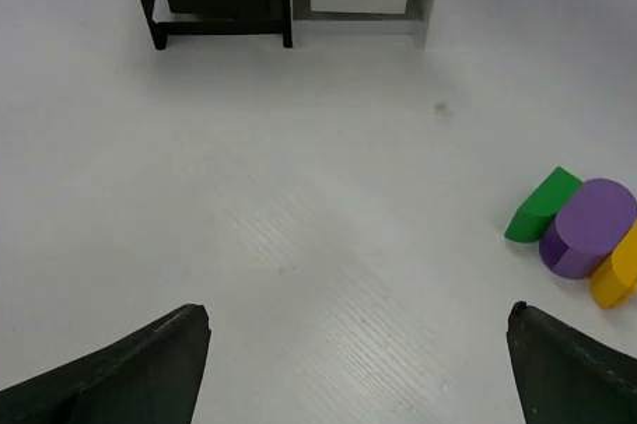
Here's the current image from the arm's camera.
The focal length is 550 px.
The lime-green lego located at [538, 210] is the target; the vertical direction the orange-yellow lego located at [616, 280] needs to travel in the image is up.
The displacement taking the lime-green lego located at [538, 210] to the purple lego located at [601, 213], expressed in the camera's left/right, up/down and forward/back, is 3.9 cm to the right, 0.2 cm down and 0.1 cm forward.
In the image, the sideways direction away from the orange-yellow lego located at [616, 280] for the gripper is left.
